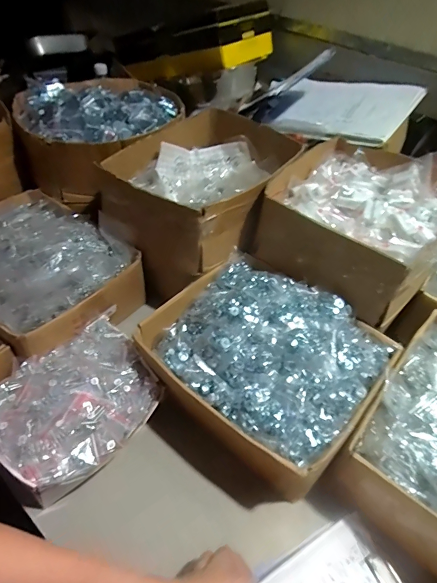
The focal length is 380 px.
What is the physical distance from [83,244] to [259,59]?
621 mm

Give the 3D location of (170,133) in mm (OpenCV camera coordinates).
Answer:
(-95, -310, 746)

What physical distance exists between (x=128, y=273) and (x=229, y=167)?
347 mm

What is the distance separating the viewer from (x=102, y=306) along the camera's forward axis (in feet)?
2.06

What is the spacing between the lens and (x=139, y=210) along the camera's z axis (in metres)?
0.62

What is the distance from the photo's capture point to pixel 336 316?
56.6 centimetres

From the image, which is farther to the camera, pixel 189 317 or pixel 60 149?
pixel 60 149

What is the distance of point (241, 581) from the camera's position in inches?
15.76

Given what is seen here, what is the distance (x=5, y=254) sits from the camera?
2.093ft

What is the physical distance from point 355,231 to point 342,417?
284mm

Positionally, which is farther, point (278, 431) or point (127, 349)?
point (127, 349)

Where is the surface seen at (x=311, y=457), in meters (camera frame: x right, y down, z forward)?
(0.110, 0.197, 0.452)

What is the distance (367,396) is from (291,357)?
0.363 ft

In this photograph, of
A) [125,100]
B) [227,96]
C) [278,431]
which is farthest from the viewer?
[227,96]

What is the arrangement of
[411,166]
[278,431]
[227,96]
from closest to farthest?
[278,431], [411,166], [227,96]

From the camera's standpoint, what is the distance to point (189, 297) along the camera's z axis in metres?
0.62

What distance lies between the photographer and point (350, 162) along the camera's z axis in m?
0.74

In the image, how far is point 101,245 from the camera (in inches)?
26.84

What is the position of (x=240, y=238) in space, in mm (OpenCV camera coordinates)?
(39, -91, 655)

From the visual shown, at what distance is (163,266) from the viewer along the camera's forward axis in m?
0.70

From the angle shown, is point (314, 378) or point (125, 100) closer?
point (314, 378)

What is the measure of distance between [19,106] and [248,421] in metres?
0.80

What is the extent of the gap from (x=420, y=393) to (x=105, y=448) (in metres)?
0.43
